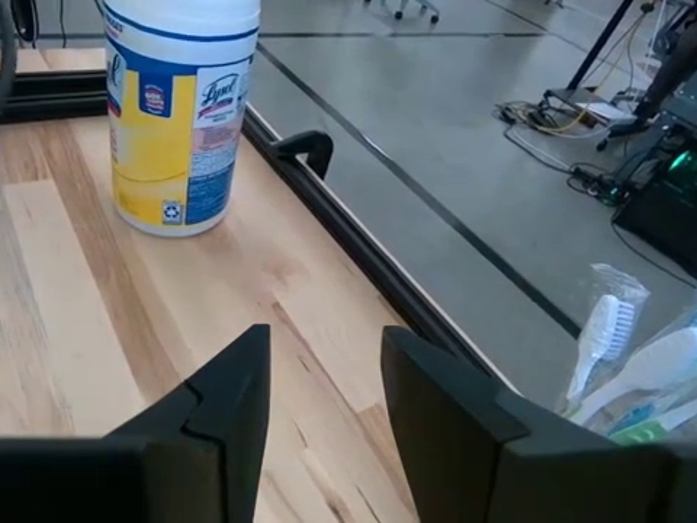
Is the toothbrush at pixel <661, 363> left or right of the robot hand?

right

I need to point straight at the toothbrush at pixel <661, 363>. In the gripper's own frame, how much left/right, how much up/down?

right by 15.5 cm, then down by 5.7 cm

